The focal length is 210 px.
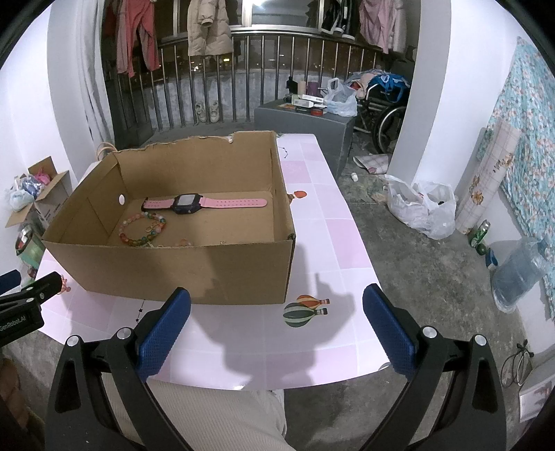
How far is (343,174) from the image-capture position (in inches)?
52.25

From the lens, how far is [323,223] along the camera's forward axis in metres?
0.323

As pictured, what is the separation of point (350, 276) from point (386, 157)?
4.830 ft

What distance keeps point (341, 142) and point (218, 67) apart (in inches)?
62.46

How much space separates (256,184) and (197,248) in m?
0.238

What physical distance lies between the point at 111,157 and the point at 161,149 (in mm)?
103

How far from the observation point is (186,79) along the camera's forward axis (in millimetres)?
1664

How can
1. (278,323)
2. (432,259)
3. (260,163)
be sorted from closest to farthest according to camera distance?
(278,323)
(260,163)
(432,259)

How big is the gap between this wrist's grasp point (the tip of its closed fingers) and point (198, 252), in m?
0.063

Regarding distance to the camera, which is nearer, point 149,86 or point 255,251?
point 255,251

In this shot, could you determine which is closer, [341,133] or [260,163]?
[260,163]

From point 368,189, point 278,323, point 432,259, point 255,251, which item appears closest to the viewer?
point 255,251

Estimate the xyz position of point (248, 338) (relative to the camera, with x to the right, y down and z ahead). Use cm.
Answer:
(-2.8, 11.4, 20.2)

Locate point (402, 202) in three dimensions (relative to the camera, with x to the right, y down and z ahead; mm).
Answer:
(680, -146, 986)

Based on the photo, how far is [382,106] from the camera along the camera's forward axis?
1.231m

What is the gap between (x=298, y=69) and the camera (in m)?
1.700

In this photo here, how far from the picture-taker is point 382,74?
1.112 metres

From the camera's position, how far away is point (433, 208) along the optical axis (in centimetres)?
94.7

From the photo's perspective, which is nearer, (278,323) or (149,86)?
(278,323)

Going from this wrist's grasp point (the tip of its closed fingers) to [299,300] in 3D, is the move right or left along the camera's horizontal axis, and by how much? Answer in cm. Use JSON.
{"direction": "right", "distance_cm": 2.7}

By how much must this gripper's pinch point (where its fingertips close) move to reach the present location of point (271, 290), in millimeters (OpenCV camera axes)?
(-4, 23, 74)

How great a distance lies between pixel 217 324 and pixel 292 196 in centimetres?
24.5

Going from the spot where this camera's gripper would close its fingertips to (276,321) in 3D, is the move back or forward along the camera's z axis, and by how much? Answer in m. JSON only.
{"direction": "forward", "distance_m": 0.087}

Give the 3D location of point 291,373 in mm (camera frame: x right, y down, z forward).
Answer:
(17, 142, 177)

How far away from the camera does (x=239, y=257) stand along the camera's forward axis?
15.6cm

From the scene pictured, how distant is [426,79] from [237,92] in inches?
69.70

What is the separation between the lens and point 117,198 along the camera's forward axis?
1.022ft
